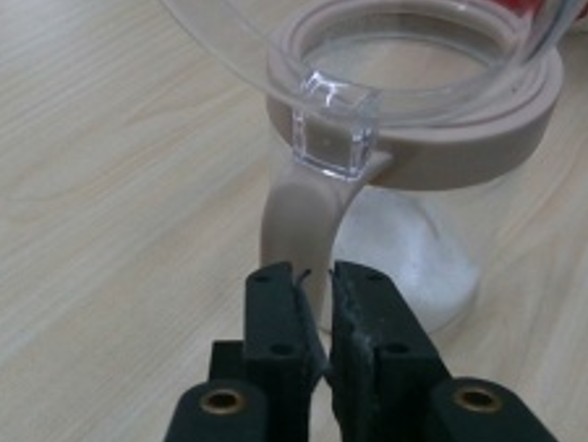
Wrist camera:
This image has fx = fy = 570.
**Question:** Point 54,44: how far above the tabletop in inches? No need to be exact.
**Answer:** 0 in

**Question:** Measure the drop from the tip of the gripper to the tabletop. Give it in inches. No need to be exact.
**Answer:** 3 in

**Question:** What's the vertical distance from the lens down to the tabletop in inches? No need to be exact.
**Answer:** 7 in

